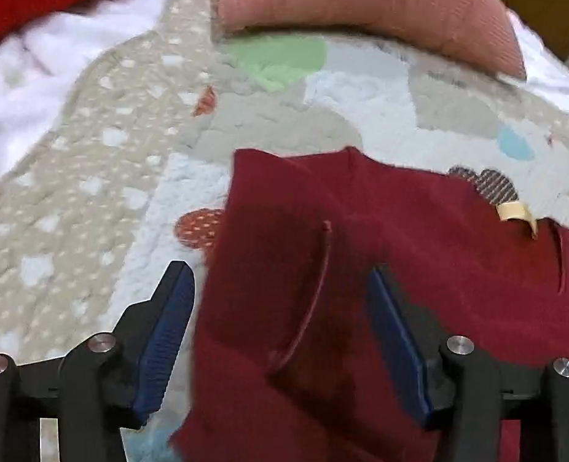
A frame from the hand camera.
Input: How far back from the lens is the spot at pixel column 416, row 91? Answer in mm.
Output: around 326 millimetres
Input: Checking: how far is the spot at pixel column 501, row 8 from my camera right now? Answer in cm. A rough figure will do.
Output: around 36 centimetres
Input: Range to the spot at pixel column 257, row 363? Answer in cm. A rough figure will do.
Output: around 14 centimetres
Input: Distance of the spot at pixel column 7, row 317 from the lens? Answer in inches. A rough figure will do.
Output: around 5 inches
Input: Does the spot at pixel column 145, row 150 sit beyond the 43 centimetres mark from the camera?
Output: no
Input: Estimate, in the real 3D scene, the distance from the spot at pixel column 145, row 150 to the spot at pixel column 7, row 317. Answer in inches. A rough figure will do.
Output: around 5 inches
